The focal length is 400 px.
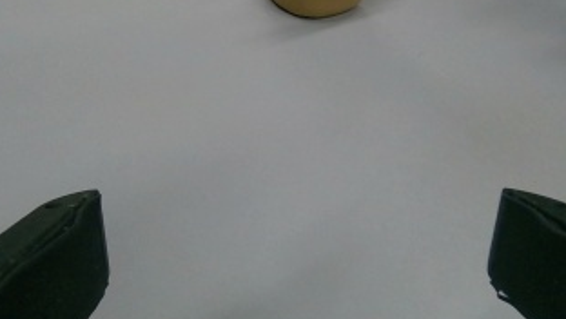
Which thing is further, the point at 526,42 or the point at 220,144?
the point at 526,42

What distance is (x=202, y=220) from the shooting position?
0.167 metres

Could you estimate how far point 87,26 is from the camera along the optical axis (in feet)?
0.882

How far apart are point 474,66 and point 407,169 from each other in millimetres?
140

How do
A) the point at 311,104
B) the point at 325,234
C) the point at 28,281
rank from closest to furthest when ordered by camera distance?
the point at 28,281 < the point at 325,234 < the point at 311,104

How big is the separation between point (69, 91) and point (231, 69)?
0.096 m

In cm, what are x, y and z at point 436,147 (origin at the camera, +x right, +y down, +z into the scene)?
(8.5, -0.6, 22.6)

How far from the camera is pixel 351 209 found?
18.4 centimetres

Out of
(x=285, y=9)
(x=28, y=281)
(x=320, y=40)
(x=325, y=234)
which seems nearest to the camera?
(x=28, y=281)

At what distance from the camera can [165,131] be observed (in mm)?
204

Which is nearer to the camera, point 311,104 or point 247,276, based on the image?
point 247,276

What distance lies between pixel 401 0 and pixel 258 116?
22.7 centimetres

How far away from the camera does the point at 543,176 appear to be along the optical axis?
222 millimetres

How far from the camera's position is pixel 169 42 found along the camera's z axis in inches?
10.51

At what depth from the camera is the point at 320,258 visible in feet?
0.533

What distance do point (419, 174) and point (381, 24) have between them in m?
0.171

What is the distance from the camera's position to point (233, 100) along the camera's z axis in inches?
9.09

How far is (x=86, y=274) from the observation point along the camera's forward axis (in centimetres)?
7.5

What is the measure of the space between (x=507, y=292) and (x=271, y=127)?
0.151m

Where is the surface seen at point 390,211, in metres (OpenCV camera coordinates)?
(0.050, 0.024, 0.187)

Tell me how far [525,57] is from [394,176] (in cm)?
19.8

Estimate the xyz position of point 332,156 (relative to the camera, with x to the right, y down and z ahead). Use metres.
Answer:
(0.026, -0.001, 0.208)

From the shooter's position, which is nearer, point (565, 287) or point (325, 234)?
point (565, 287)
